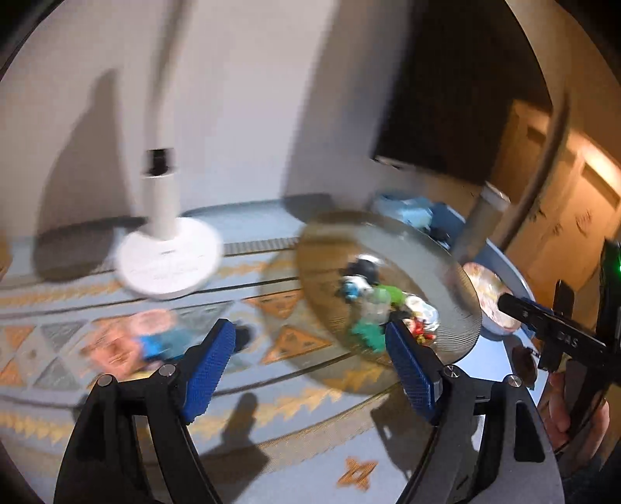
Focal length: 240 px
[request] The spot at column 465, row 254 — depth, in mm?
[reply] 449 mm
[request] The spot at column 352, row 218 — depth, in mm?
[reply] 365 mm
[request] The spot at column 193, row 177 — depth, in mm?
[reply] 334 mm
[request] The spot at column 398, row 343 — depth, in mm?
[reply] 93 mm
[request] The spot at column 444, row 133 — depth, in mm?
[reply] 343 mm
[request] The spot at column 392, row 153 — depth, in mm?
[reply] 333 mm
